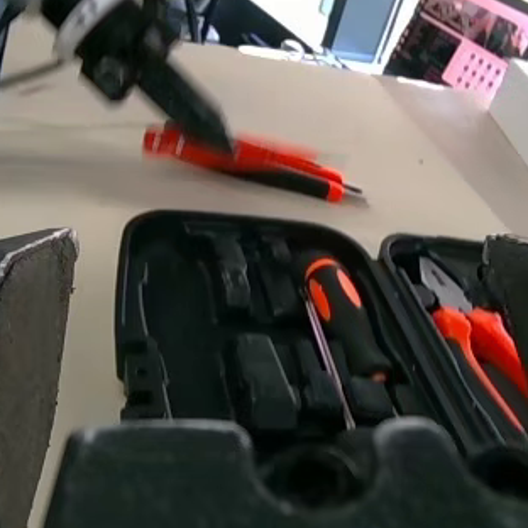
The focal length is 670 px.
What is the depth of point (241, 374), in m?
0.290
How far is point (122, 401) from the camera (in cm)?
27.9
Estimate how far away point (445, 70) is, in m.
1.006
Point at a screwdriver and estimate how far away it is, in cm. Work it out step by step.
Position in the image: (332, 290)
Endpoints: (325, 327), (362, 308)
Span in the image = sqrt((362 - 325)^2 + (327 - 308)^2) = 42 px
True span ≈ 2.2 cm
Depth = focal length * true span / span in the image = 670 * 2.2 / 42 = 35.1 cm
